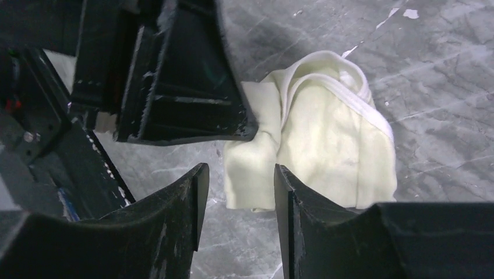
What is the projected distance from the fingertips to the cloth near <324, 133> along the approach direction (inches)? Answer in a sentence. The approach depth from the fingertips to the cloth near <324, 133> is about 1.1in.
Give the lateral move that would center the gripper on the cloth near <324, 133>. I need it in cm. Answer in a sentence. To be in line with the cloth near <324, 133>, the fingertips should slide 5.4cm to the right.
